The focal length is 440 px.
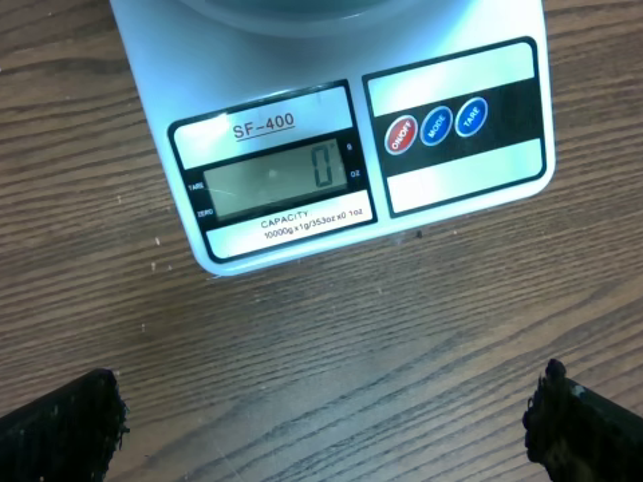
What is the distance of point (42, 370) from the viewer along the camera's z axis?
19.0cm

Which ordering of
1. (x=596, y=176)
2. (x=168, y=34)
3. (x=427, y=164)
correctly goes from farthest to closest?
(x=596, y=176) > (x=427, y=164) > (x=168, y=34)

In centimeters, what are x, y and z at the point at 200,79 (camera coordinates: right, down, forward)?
(-4.3, -5.7, 15.4)

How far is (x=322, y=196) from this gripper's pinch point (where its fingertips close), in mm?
91

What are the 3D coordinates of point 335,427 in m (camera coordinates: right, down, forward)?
(0.007, 0.088, 0.205)

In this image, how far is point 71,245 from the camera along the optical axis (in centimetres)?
18.3

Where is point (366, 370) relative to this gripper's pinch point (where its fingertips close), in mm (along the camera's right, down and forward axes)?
(19, 26, 106)

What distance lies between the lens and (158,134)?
158 millimetres

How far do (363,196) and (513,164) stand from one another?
0.206ft

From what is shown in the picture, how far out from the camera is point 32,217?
0.591 ft

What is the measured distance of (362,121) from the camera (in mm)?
163

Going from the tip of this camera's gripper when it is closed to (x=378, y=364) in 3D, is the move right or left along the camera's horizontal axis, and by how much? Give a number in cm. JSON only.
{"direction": "right", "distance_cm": 2.4}

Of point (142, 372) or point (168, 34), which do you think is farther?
point (142, 372)

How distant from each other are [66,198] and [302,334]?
0.372 ft

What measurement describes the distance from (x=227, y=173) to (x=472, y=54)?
102 millimetres

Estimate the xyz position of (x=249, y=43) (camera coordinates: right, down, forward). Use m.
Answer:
(-0.025, -0.069, 0.153)

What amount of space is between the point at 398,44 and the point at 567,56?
8.4cm

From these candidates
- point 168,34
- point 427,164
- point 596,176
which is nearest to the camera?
point 168,34

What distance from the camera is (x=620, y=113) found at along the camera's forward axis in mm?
190

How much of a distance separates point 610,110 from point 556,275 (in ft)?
0.255

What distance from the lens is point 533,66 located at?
16.3 cm

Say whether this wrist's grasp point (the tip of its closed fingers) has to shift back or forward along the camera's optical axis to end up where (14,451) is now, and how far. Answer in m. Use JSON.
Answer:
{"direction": "back", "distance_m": 0.028}

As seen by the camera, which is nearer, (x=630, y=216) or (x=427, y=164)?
(x=427, y=164)

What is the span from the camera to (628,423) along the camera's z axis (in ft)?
0.226

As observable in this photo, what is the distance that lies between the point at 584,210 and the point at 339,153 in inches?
4.72

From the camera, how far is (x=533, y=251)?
0.647ft
